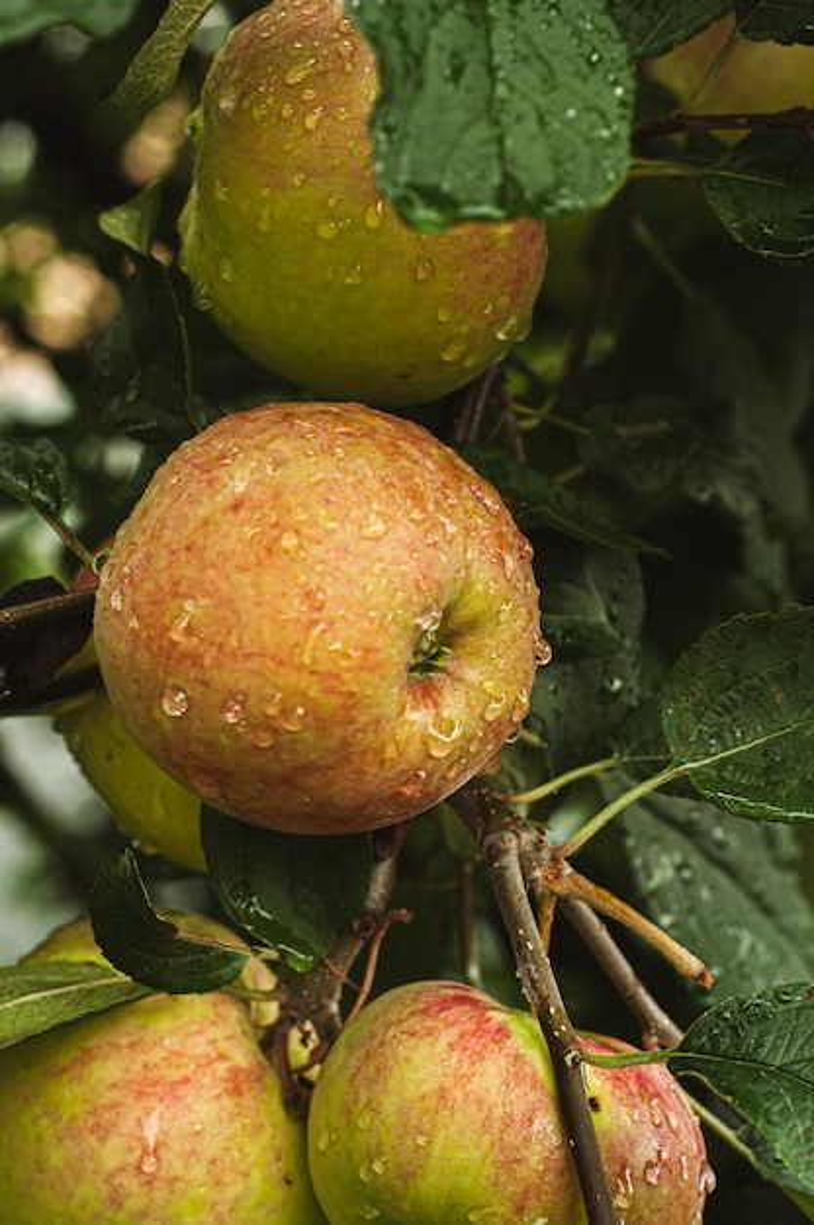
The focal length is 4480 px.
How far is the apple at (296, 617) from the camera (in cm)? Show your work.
Edges: (95, 651), (550, 651)
True size ≈ 7.4 cm
Size in the image = 550 - 95 = 455 px
Depth = focal length * true size / size in the image = 4480 * 7.4 / 455 = 72.9 cm
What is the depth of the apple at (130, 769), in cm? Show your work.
Edges: (67, 706), (205, 870)
True size ≈ 3.9 cm
Size in the image = sqrt((205 - 67)^2 + (870 - 706)^2) = 214 px
Depth = focal length * true size / size in the image = 4480 * 3.9 / 214 = 81.6 cm
